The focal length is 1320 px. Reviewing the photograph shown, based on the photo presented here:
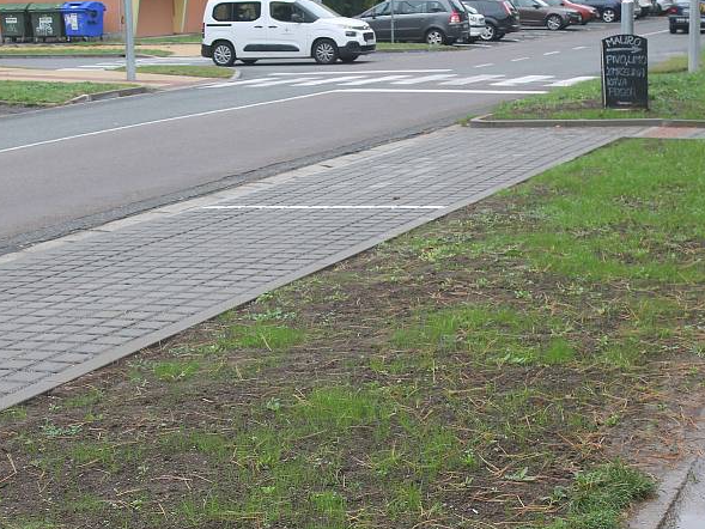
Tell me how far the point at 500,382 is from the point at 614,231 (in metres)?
3.56

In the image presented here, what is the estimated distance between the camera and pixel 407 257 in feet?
29.0

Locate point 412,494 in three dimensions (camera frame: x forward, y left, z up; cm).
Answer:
(467, -21, -81)

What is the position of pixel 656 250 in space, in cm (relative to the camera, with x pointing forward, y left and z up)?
(865, -199, 9)

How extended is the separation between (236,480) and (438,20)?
38.2 metres

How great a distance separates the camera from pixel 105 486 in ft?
16.0

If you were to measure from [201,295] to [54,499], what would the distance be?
11.3ft

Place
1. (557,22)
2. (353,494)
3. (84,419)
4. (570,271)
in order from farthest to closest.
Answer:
(557,22) > (570,271) > (84,419) > (353,494)

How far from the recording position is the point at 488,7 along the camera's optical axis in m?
47.2

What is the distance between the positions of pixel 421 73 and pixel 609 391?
2423 centimetres

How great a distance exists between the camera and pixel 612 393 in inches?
229

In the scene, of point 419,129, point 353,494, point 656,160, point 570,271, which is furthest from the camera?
point 419,129

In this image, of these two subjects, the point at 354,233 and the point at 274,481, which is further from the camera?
the point at 354,233

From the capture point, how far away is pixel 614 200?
10.5 m

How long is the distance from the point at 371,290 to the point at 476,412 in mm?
2443

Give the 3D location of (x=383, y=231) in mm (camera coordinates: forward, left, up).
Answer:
(9994, -236, 250)

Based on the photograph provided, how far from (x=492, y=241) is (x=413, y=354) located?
2811mm

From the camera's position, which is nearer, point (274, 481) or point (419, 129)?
point (274, 481)

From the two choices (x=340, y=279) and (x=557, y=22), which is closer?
(x=340, y=279)

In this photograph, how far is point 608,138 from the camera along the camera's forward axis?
1512 centimetres

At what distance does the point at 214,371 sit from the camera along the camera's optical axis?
20.7ft

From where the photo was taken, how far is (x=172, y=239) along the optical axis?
10166 millimetres

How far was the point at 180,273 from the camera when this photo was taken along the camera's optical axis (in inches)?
349
